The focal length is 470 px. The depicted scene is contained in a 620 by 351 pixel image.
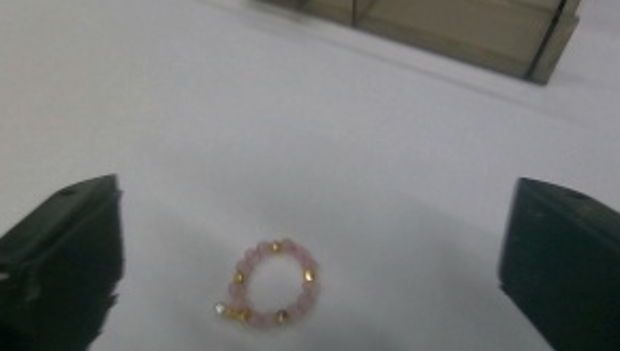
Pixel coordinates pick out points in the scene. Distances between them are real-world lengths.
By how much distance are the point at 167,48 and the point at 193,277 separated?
0.113 m

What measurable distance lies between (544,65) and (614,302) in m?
0.127

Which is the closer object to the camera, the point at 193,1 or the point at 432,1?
the point at 432,1

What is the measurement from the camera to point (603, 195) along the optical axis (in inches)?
6.15

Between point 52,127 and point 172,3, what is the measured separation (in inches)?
3.44

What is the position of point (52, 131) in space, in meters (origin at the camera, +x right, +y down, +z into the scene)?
(-0.105, -0.018, 0.179)

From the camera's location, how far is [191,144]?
0.173 m

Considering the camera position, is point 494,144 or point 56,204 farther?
point 494,144

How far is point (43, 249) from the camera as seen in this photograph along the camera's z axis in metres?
0.062

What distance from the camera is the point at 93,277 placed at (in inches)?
2.92

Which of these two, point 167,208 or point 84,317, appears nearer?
point 84,317

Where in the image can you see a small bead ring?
(272, 285)

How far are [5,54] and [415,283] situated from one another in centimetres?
20.9

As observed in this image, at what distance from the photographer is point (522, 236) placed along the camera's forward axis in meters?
0.089

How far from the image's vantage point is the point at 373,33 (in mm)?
203

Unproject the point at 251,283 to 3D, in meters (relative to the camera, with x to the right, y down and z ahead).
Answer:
(-0.018, 0.033, 0.141)

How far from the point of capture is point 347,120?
0.178 meters

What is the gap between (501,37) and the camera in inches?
6.89
